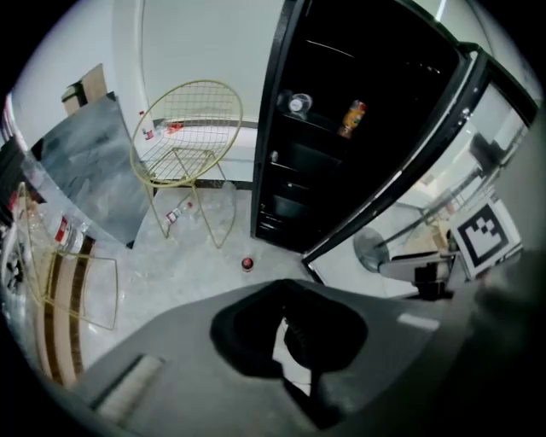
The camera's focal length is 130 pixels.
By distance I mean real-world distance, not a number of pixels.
Operator: How far do you reckon point (192, 218) is from point (340, 247)? No need to be exact.
Robot: 41 in
Operator: Guess how far point (192, 218) is from the lens. No need to be exact.
Robot: 29 in
Operator: Which is closer: point (340, 247), point (228, 257)?
Robot: point (228, 257)
Operator: Find the depth of point (289, 276). No need to be exact.
Robot: 28 in
